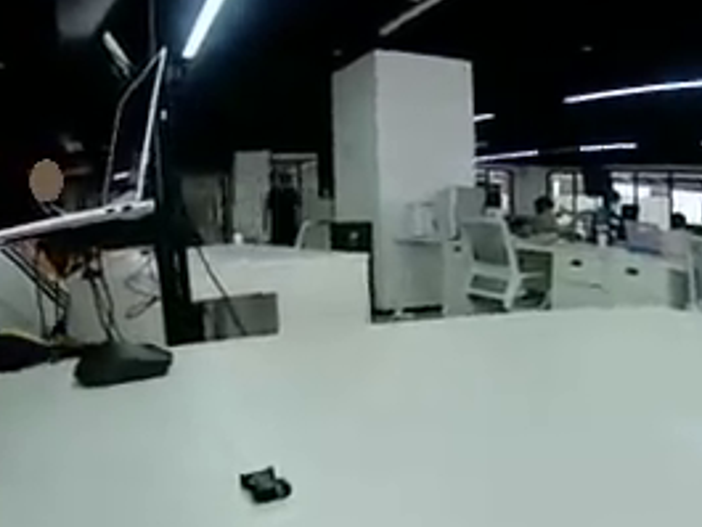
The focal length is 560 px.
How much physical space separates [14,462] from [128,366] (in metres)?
0.20

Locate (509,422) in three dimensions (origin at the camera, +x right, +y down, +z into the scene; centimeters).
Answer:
(11.2, 10.8, 36.9)

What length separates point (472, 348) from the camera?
60.4 centimetres

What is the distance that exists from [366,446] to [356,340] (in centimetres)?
32.4

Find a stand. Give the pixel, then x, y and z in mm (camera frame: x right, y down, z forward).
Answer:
(176, 266), at (-326, -4, 1020)

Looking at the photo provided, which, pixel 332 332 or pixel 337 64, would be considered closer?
pixel 332 332

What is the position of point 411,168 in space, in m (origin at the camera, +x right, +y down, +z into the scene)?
(0.552, -0.896, 5.120)

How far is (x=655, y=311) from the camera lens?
874 mm

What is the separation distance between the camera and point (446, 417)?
1.268ft

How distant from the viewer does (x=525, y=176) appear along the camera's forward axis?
19.334 feet

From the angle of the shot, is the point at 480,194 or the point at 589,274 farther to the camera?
the point at 480,194

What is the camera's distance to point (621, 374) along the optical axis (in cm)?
49.0

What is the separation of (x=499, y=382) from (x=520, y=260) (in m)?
3.25

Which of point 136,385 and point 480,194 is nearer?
point 136,385

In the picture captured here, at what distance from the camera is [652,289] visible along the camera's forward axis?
8.243 feet

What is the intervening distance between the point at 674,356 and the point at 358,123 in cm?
491.7

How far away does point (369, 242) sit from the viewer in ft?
16.76

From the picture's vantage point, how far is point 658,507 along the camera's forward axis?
0.24 metres
